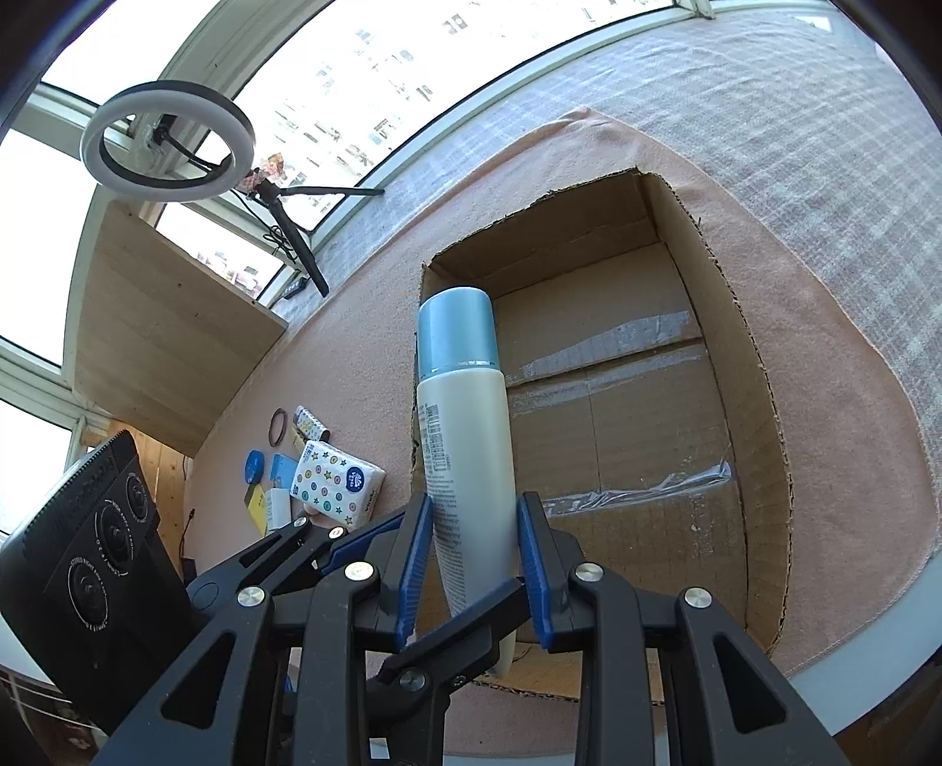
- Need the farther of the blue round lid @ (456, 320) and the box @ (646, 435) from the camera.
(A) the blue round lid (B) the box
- (B)
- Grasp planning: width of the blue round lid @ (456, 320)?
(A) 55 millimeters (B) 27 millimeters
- (B)
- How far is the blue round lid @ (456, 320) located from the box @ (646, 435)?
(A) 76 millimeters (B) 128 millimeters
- (B)
